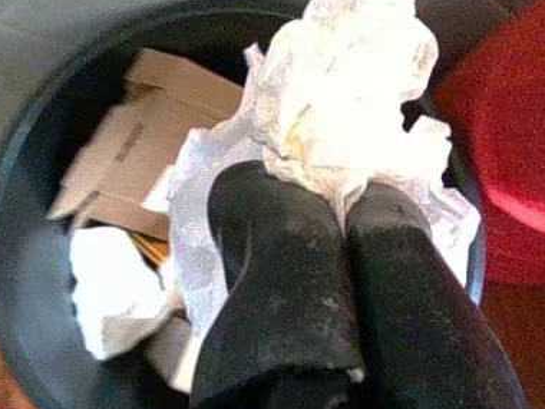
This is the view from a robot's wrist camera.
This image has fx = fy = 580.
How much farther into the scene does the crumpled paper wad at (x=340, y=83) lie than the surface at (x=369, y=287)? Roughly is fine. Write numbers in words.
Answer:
Three centimetres.
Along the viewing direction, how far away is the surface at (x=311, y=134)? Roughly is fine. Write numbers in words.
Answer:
Nine centimetres.
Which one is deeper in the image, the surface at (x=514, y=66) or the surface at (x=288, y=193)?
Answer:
The surface at (x=514, y=66).
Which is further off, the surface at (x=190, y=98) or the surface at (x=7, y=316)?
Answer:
The surface at (x=190, y=98).
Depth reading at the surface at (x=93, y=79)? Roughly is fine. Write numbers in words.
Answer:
Thirty-six centimetres.
